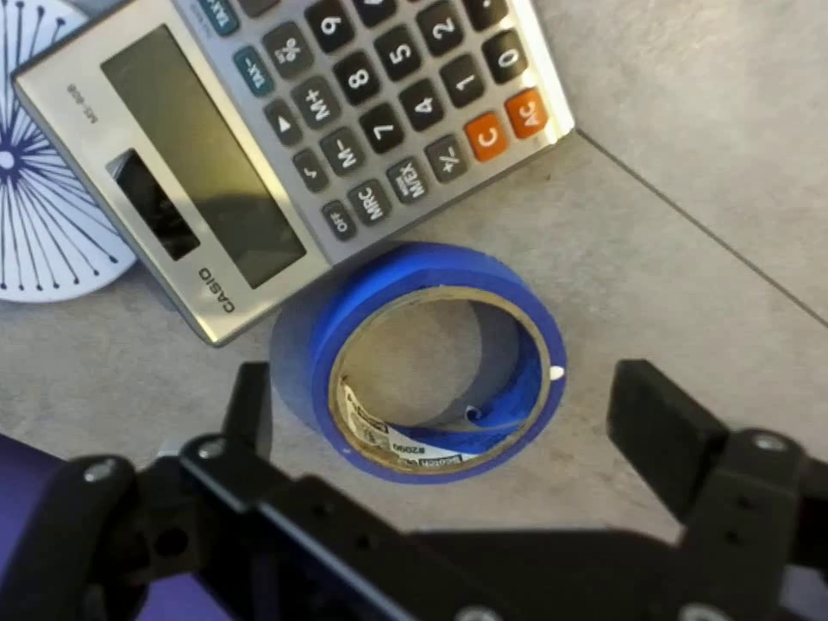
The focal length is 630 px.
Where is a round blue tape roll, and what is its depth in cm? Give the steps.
Position in the image: (429, 272)
Opposite edges: (335, 447), (527, 287)
Size in the image = sqrt((527 - 335)**2 + (447 - 287)**2) = 250 px
Physical size ~ 9.0 cm
Distance from the camera = focal length * physical size / size in the image = 630 * 9.0 / 250 = 22.7 cm
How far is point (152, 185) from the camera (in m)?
0.193
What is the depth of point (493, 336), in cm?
24.7
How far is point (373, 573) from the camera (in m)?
0.078
